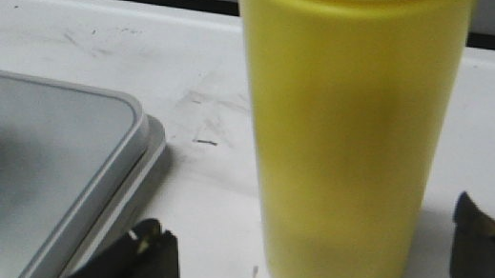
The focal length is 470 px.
1. Robot, how far forward along the tool axis is the scale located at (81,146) from your fingertips?
[A] 38.8 centimetres
[B] 9.9 centimetres
[C] 19.6 centimetres
B
2. Relative to my fingertips, how far to the side is the scale?
[A] 10.4 centimetres to the right
[B] 10.4 centimetres to the left
B
